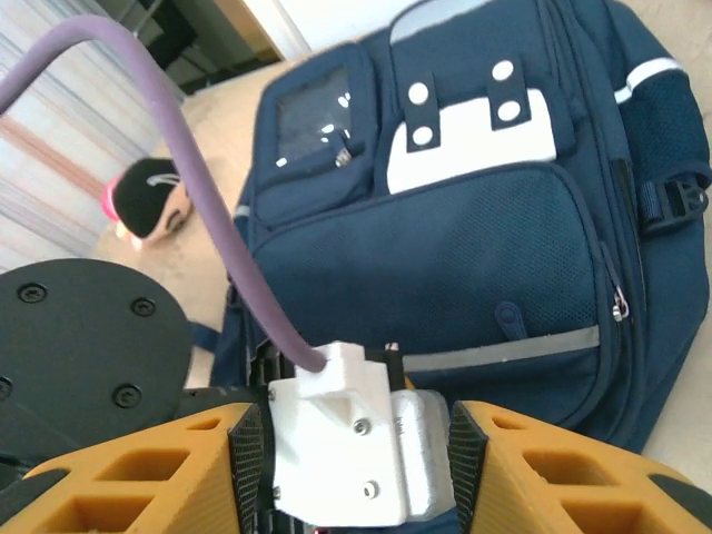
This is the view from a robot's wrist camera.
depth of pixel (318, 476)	0.14 meters
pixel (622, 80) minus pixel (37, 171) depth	-0.42 meters
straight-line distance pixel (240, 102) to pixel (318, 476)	0.68 meters
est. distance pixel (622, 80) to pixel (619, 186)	0.07 meters
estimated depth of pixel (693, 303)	0.21 meters
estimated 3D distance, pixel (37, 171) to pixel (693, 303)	0.82 meters
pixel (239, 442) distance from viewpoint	0.08 meters
